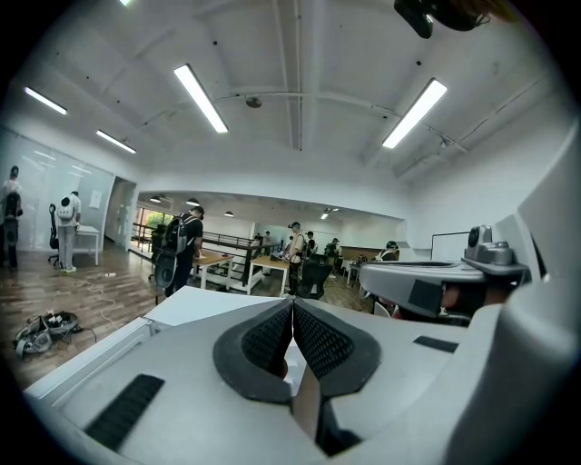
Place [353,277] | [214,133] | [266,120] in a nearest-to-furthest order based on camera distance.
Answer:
[266,120], [214,133], [353,277]

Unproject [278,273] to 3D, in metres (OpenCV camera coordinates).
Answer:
(-0.420, 1.358, 4.301)

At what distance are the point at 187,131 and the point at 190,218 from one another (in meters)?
2.872

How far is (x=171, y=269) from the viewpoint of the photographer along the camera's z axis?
1.288 metres

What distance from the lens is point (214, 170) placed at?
294.7 centimetres

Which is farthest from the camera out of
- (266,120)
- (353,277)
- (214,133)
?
(353,277)

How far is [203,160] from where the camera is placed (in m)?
2.956

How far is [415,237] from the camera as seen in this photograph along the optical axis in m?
2.429

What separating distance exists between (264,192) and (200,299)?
2734mm

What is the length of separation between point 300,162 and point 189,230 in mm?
2567

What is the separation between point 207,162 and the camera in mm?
2955

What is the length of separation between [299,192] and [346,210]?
3.680 feet

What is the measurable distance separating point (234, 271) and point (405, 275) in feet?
11.108

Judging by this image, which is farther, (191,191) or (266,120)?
(191,191)

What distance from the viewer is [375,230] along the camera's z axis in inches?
154.02

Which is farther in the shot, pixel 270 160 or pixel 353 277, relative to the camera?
pixel 353 277

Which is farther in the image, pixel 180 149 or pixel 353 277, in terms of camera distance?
pixel 353 277

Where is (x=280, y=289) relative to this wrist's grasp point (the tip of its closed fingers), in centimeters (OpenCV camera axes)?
(-28.0, 134.7, 307.1)

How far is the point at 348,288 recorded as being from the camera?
3.970 meters

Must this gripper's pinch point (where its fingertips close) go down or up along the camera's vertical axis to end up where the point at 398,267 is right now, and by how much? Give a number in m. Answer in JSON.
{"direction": "up", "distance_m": 0.024}

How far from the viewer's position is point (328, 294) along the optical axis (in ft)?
10.844

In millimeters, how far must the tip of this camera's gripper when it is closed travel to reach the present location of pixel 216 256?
2655

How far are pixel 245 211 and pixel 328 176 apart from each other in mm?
3417

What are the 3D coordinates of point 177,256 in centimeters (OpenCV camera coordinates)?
(-136.3, 29.7, 135.3)

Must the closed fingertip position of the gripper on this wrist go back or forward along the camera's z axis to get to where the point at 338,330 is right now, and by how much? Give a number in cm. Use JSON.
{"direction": "back", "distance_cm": 5.3}

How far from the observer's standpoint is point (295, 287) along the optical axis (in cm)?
236.1

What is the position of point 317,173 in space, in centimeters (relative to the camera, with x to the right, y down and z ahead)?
(57.5, -130.5, 286.3)
